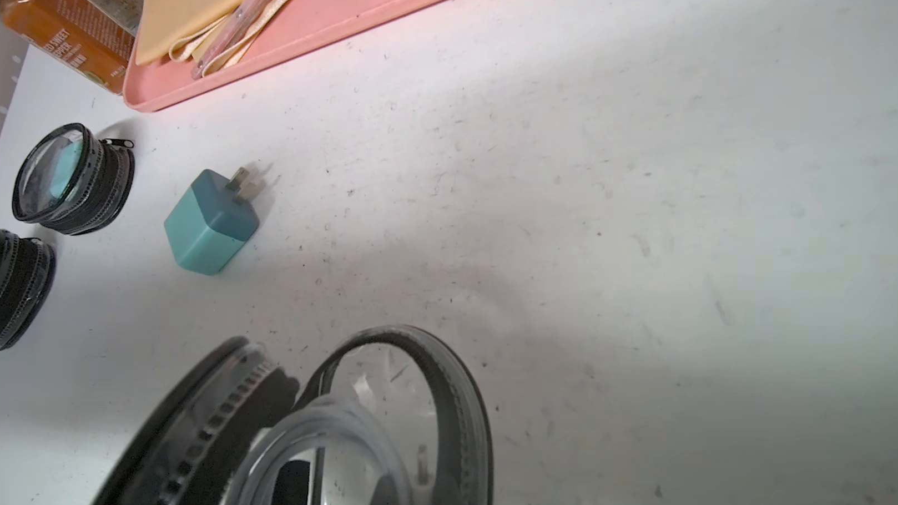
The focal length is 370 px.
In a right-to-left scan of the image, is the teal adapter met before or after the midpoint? after
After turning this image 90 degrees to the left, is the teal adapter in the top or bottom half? bottom
